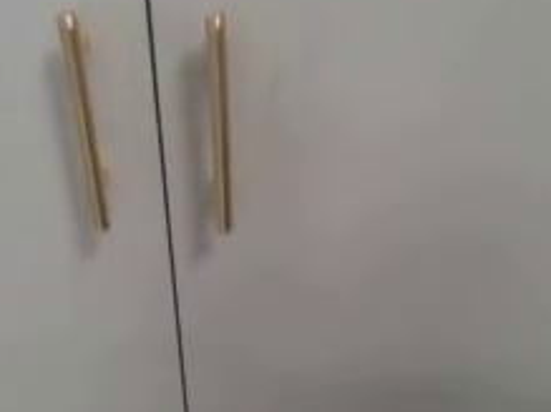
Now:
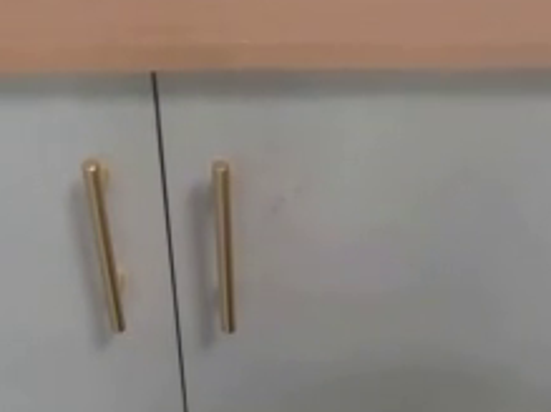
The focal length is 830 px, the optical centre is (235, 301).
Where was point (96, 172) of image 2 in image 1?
[74, 29]
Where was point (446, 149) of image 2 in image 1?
[473, 3]
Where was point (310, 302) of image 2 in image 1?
[317, 200]
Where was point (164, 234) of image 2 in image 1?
[153, 113]
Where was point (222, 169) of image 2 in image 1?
[217, 24]
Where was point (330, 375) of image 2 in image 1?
[339, 291]
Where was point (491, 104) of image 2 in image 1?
out of view
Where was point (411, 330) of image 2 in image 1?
[429, 235]
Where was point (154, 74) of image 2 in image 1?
out of view
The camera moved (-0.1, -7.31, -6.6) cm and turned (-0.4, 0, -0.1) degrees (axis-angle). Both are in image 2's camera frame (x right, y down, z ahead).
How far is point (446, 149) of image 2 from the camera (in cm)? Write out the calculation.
Same point in image 1: (473, 3)
Lens distortion: small
With the camera's turn undone = (473, 3) rotated by (0.4, 0, 0.1) degrees = (474, -3)
Shift in y = -3 - 149 = -152 px
Pixels from centre = -3 - 301 = -304 px
Depth = (focal length * move down - pixels from centre * move ahead) / shift = (830 * (-7.31) - (-304) * (-6.6)) / (-152) = (-6067.3 - 2006.4) / (-152) = -8073.7 / (-152) = 53.1 cm
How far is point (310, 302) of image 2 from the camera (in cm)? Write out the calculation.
Same point in image 1: (317, 200)
Lens distortion: small
With the camera's turn undone = (317, 200) rotated by (0.4, 0, 0.1) degrees = (317, 194)
Shift in y = 194 - 302 = -108 px
Pixels from centre = 194 - 301 = -107 px
Depth = (focal length * move down - pixels from centre * move ahead) / shift = (830 * (-7.31) - (-107) * (-6.6)) / (-108) = (-6067.3 - 706.2) / (-108) = -6773.5 / (-108) = 62.7 cm
